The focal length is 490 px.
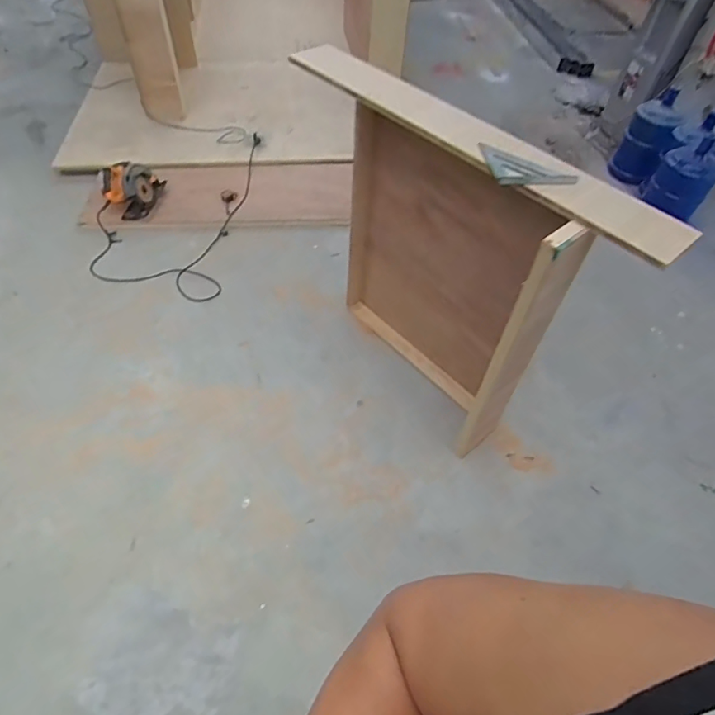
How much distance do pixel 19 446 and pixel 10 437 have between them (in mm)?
44

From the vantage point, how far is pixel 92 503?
1497 mm

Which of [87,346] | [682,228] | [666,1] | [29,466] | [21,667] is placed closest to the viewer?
[682,228]

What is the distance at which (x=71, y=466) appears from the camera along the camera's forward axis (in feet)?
5.101

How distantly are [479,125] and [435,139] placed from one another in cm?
10.5

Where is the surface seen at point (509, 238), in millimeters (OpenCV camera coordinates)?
(399, -315, 1282)

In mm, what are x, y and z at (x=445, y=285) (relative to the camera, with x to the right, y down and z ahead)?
(287, -236, 1587)

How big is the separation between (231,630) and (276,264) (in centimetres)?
155.1

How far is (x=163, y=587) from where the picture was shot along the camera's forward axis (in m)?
1.330

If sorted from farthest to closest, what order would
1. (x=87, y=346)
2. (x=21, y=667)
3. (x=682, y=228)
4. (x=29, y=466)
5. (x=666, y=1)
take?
(x=666, y=1), (x=87, y=346), (x=29, y=466), (x=21, y=667), (x=682, y=228)

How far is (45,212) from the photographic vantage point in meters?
2.274

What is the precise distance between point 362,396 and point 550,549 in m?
0.776

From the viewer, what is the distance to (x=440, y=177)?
136.6 centimetres

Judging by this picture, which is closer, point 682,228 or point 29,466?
point 682,228

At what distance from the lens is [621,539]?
1.521m

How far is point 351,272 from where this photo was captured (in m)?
1.906

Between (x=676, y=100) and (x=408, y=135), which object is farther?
(x=676, y=100)

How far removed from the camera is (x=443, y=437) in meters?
1.695

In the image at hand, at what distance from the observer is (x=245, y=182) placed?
239.9cm

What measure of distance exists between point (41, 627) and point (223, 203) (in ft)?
6.019

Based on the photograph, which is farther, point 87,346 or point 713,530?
point 87,346

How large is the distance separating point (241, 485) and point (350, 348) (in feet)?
1.993

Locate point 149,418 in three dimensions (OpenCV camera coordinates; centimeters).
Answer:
(-72.3, 21.0, 168.6)
